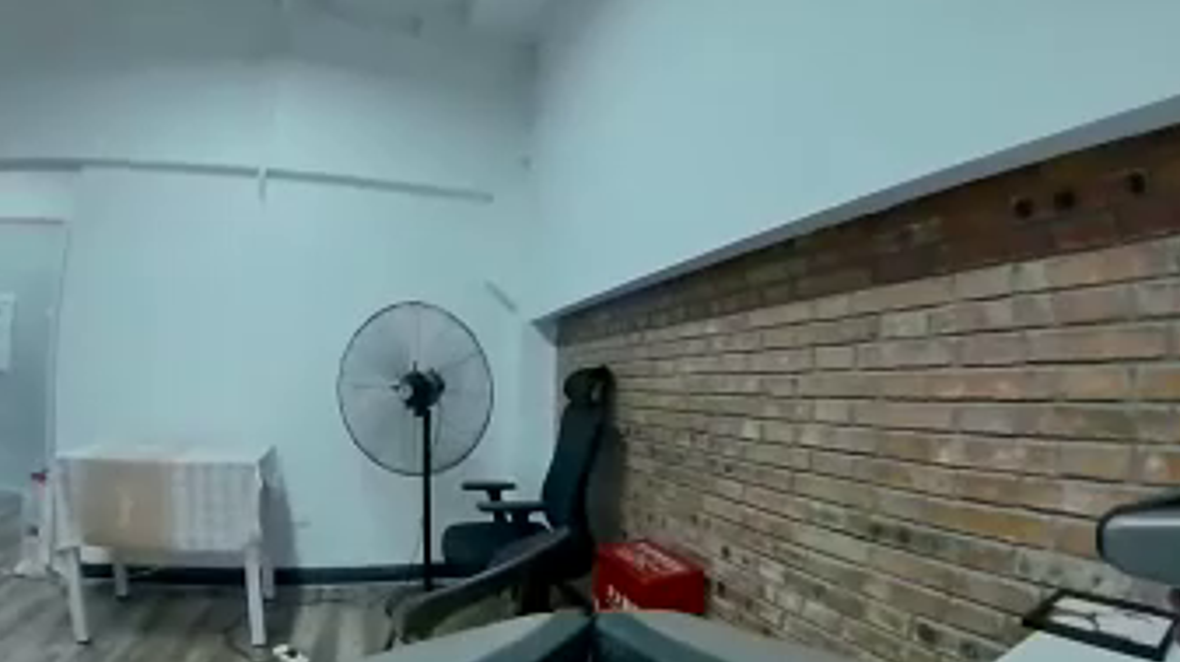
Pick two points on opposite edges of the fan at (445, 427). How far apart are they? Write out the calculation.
Physical size: about 57.6 cm
Edges: (378, 462), (491, 405)
Size in the image = sqrt((491 - 378)^2 + (462 - 405)^2) = 127 px
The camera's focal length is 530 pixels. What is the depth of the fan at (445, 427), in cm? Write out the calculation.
Depth = focal length * physical size / size in the image = 530 * 57.6 / 127 = 240.4 cm
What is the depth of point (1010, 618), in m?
0.67
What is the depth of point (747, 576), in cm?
129.4
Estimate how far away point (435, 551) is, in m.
2.52
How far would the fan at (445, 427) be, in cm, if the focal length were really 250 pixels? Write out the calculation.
Depth = focal length * physical size / size in the image = 250 * 57.6 / 127 = 113.4 cm
